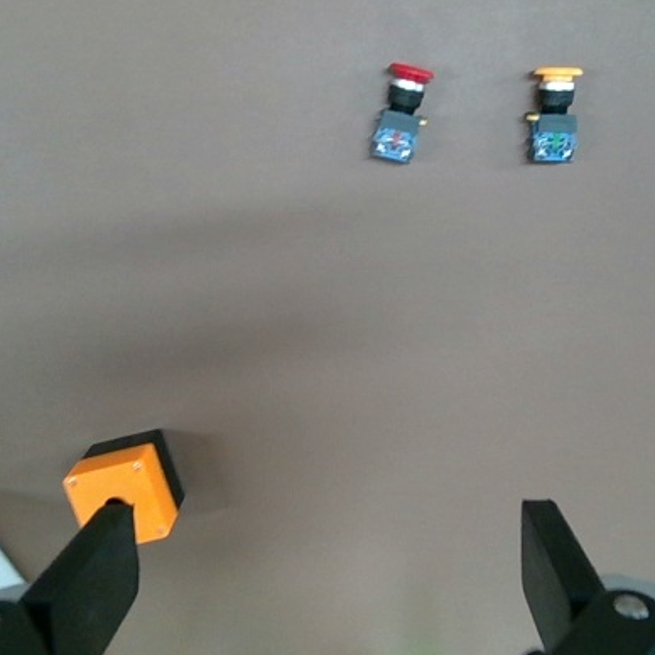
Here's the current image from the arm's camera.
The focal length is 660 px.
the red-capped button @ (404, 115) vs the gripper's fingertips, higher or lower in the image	higher
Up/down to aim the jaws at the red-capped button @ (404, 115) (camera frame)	up
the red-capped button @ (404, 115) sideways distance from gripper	right: 1.6 inches
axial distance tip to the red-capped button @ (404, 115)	15.4 inches
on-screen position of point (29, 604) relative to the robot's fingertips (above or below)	below
